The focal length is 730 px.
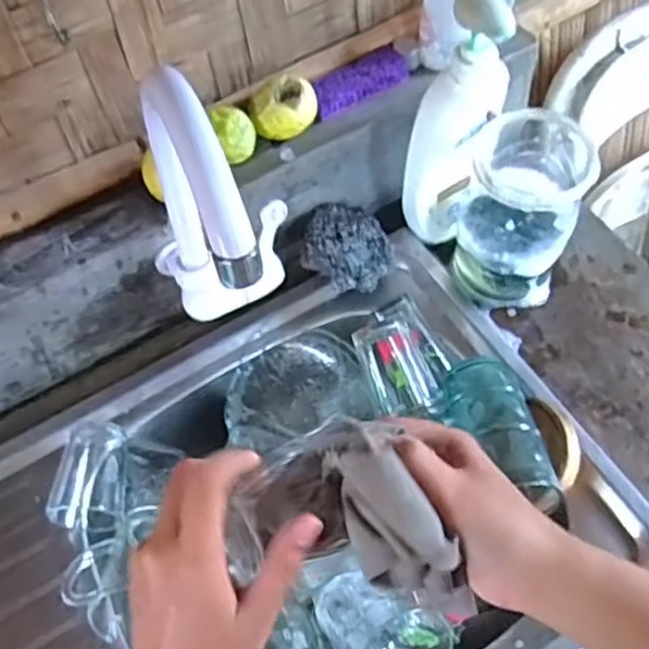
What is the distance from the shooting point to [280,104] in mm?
630

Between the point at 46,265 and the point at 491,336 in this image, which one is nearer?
the point at 46,265

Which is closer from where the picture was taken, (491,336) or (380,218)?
(491,336)

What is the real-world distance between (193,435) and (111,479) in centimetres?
10.5

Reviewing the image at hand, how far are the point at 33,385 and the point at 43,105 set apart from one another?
248mm

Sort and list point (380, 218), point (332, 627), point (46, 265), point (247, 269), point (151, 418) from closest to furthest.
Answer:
point (247, 269), point (332, 627), point (46, 265), point (151, 418), point (380, 218)

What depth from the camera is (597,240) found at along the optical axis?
737 millimetres

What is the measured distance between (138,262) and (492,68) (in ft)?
1.103

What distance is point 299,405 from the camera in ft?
2.285

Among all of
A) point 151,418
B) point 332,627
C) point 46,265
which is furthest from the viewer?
point 151,418

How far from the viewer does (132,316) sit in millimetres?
680

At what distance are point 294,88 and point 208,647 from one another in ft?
1.533

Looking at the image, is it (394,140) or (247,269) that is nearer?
(247,269)

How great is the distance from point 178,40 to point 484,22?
246mm

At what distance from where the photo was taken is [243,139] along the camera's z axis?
637 mm

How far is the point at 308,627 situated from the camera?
0.557 metres

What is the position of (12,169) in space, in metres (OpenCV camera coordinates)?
(-0.260, -0.128, 0.612)

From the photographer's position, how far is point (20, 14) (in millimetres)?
538

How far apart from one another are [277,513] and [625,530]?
356 mm

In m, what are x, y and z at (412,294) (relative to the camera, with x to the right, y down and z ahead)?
(0.084, -0.028, 0.706)

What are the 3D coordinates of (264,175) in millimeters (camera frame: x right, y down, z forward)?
(-54, -132, 658)

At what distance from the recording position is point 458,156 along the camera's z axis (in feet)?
2.208

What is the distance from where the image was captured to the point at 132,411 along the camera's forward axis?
0.668 meters
